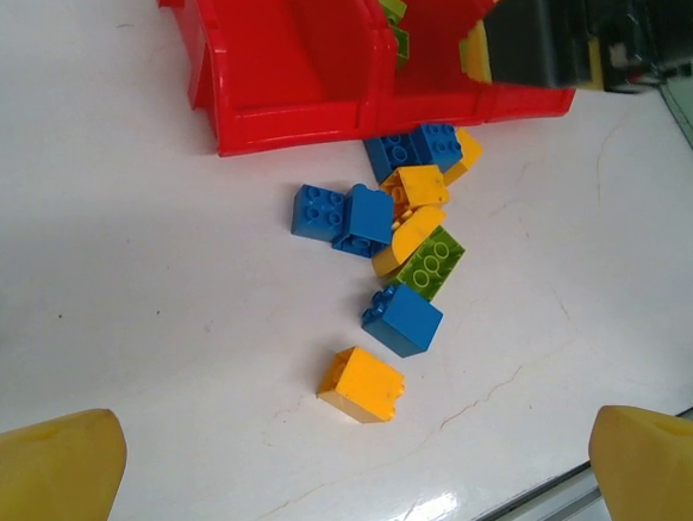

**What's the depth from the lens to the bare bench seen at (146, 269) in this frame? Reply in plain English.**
Looks like 28.3 centimeters.

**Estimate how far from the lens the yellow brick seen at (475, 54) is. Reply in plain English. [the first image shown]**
Roughly 26.0 centimeters from the viewpoint.

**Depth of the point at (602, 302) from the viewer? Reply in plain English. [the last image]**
About 44.3 centimeters from the camera.

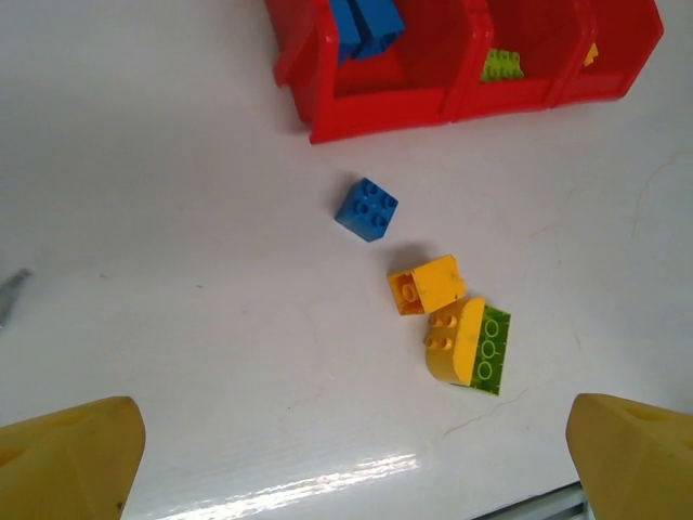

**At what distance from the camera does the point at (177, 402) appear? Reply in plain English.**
Estimated at 23.7 centimeters.

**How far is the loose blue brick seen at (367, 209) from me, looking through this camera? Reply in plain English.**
28.4 centimeters, roughly.

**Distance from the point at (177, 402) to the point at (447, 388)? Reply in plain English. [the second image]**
It's about 19.1 centimeters.

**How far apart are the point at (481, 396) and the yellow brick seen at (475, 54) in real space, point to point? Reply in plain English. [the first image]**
Roughly 23.9 centimeters.

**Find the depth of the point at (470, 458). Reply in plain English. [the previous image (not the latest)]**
Maybe 33.2 centimeters.

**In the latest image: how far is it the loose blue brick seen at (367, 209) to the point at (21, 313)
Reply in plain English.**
Roughly 20.1 centimeters.

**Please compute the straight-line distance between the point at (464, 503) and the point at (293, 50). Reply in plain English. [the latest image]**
~33.8 centimeters

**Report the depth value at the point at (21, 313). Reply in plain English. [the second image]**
The camera is 21.2 centimeters from the point at (21, 313).

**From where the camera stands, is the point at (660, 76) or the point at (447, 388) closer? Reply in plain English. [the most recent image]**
The point at (447, 388), by the look of it.

